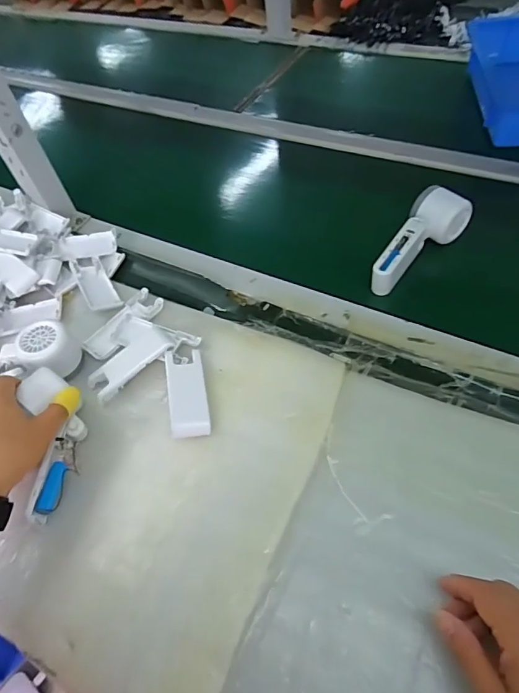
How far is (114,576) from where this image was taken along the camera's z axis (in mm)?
384

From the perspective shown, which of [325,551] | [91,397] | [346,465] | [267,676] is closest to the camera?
[267,676]

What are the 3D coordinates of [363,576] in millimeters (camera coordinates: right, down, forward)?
(85, 187, 368)

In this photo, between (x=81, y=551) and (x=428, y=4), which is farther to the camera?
(x=428, y=4)

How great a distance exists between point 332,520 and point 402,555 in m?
0.062

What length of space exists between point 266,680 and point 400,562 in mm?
136

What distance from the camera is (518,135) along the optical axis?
66.0 cm

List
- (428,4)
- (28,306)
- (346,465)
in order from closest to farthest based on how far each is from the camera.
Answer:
(346,465)
(28,306)
(428,4)

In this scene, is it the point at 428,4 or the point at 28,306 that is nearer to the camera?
the point at 28,306

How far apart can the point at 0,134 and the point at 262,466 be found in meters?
0.533

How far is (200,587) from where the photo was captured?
14.58 inches

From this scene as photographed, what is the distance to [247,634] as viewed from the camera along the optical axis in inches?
13.80

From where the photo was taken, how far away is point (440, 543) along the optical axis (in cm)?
37.7

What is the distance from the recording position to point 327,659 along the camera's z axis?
34.1 cm

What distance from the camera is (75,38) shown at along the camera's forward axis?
1.475 m

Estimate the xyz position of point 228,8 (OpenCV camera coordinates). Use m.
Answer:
(-0.076, -0.822, 1.099)

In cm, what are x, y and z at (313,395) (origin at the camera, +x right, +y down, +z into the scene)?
(5.6, 5.0, 46.3)

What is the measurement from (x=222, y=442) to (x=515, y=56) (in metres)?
0.854

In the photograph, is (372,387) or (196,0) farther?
(196,0)

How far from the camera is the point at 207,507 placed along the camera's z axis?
16.04 inches

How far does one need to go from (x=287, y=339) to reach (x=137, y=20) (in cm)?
123.6

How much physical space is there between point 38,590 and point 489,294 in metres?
0.978

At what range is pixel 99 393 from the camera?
484 mm
